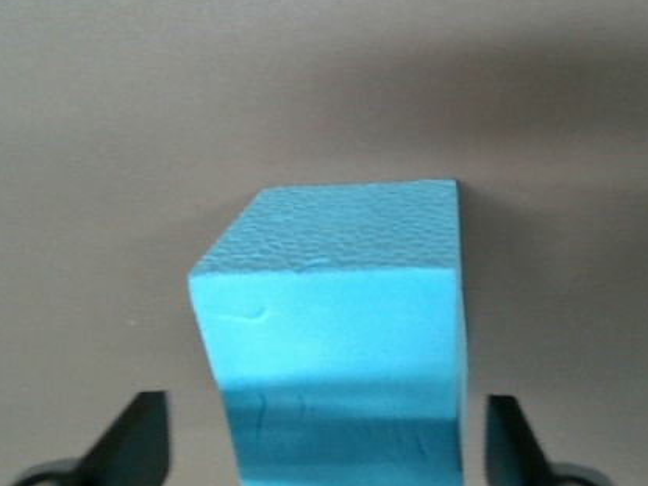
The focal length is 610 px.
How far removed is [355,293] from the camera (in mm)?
136

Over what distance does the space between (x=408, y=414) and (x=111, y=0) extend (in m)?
0.145

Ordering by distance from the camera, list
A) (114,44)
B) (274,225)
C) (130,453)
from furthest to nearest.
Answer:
(114,44)
(274,225)
(130,453)

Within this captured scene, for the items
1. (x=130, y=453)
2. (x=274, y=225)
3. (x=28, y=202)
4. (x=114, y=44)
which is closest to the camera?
(x=130, y=453)

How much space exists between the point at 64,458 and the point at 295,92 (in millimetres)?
183

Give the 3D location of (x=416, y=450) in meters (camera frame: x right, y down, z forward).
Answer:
(0.023, 0.050, 0.149)

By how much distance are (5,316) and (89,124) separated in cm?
8.8

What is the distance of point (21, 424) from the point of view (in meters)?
0.259

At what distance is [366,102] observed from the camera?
0.178 meters

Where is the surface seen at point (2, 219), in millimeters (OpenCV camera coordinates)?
(-112, -9, 220)

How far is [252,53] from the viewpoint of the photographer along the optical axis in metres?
0.179

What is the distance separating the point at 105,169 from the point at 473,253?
0.406ft

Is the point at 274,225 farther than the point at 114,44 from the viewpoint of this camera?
No

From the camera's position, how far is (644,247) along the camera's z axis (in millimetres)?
178

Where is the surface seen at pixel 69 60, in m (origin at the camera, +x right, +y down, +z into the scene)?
(-0.080, -0.057, 0.191)

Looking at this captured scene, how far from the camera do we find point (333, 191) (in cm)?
18.5

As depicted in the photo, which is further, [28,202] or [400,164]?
[28,202]

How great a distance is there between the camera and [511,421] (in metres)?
0.135

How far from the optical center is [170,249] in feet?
0.695

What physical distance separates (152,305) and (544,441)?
0.147m

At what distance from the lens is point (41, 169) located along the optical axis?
0.687ft

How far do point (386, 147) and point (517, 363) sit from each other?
8.6cm
